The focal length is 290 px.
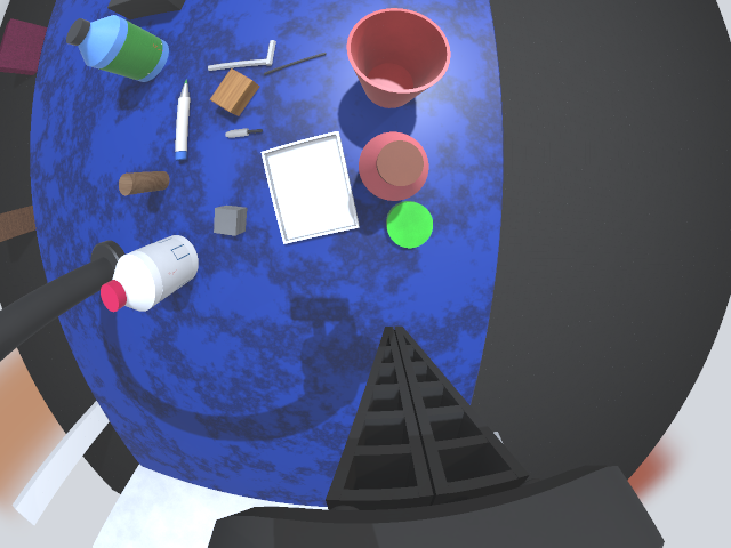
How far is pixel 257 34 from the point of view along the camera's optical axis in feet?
0.796

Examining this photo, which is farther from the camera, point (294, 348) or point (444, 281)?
point (294, 348)

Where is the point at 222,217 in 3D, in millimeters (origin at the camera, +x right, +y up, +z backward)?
(-160, 63, -289)

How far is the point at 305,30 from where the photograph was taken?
24.4cm

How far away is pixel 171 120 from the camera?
273mm

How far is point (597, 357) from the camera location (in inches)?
57.20

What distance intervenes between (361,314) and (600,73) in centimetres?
177.1

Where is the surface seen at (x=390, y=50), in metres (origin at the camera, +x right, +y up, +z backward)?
(0.025, 0.228, -0.230)

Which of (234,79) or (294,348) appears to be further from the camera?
(294,348)

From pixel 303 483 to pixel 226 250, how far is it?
514 millimetres

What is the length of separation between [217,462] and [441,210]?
674 millimetres

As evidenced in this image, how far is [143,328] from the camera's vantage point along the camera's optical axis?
0.372 m

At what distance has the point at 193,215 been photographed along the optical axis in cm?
31.5

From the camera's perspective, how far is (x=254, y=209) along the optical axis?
0.315 meters

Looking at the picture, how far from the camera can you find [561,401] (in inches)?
61.64

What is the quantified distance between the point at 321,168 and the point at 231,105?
0.128 meters

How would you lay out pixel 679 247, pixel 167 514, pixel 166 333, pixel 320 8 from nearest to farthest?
pixel 320 8, pixel 166 333, pixel 167 514, pixel 679 247

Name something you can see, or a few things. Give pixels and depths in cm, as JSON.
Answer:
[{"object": "cup", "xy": [396, 55], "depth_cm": 23.8}, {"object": "cap", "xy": [409, 224], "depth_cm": 30.6}, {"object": "tray", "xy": [311, 187], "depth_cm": 30.5}, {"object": "cube", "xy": [230, 219], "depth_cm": 29.0}, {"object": "plug", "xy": [241, 133], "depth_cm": 27.7}, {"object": "bottle", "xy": [393, 166], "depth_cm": 17.3}]
